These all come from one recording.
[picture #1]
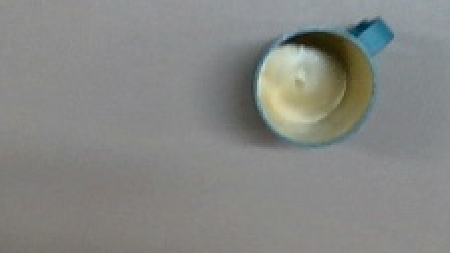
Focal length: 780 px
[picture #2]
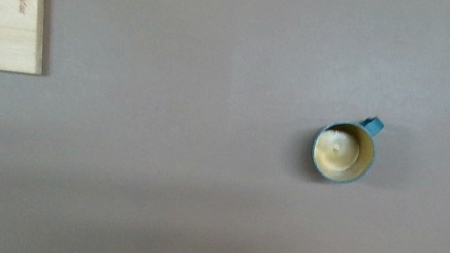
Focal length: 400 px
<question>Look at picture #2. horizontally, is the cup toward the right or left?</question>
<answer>Right</answer>
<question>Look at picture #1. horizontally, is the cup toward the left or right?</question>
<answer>Right</answer>
